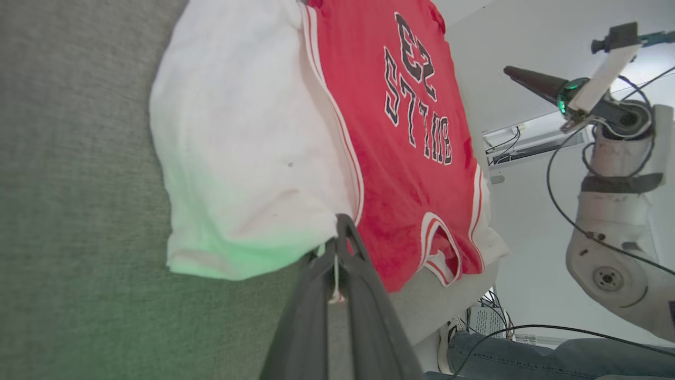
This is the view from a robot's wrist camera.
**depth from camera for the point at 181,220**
3.8 inches

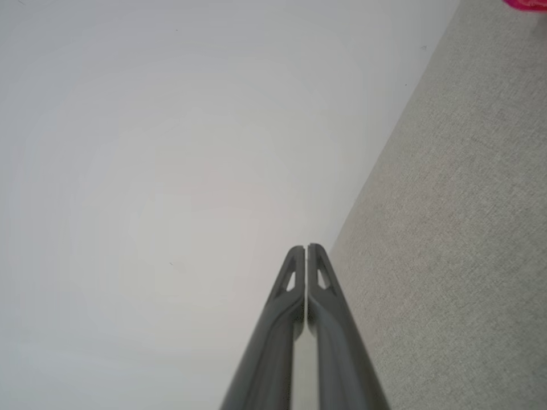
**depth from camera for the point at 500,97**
7.6 inches

